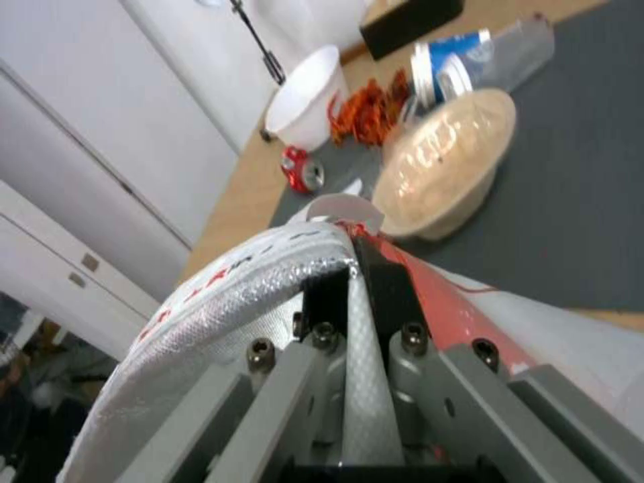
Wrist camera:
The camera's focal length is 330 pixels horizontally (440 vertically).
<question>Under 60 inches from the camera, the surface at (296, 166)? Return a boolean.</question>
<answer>True</answer>
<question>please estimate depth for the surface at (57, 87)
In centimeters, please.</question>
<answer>Around 102.7 centimeters.</answer>
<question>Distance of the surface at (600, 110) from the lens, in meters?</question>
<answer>Around 0.398 meters.</answer>
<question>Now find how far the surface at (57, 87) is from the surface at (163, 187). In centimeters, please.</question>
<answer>Around 39.0 centimeters.</answer>
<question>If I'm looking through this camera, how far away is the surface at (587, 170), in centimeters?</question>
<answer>Around 37.4 centimeters.</answer>
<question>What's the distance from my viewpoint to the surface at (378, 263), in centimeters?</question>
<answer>Around 12.5 centimeters.</answer>
